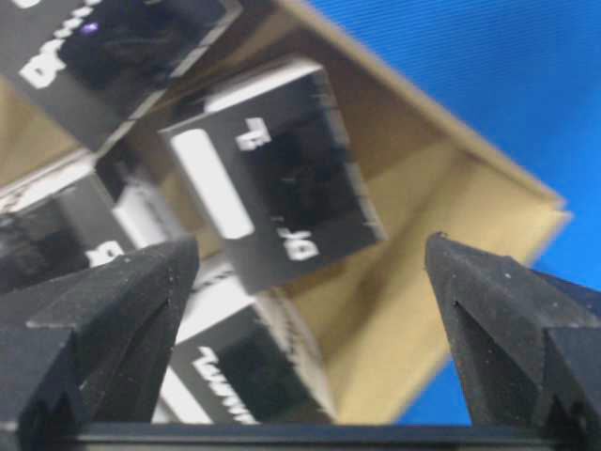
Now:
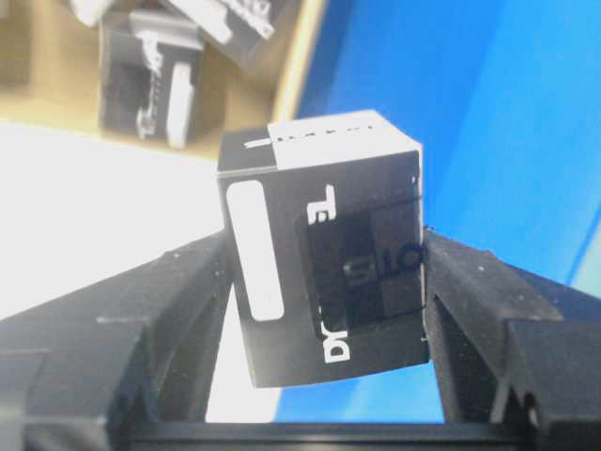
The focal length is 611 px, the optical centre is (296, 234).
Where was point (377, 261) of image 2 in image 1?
moved
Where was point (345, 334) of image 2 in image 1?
moved
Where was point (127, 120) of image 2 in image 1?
out of view
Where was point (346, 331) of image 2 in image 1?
moved
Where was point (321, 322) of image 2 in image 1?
moved
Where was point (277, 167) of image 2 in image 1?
moved
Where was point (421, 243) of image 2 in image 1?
moved
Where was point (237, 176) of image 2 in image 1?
moved
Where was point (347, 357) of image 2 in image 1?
moved
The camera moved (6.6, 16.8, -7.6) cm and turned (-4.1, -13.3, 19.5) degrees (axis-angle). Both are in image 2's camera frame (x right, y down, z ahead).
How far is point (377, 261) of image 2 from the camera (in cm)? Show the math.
Match in image 1: it moved, so can't triangulate
Depth ~ 14.8 cm
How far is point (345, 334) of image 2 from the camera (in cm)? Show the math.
Match in image 1: it moved, so can't triangulate
Depth ~ 15.5 cm
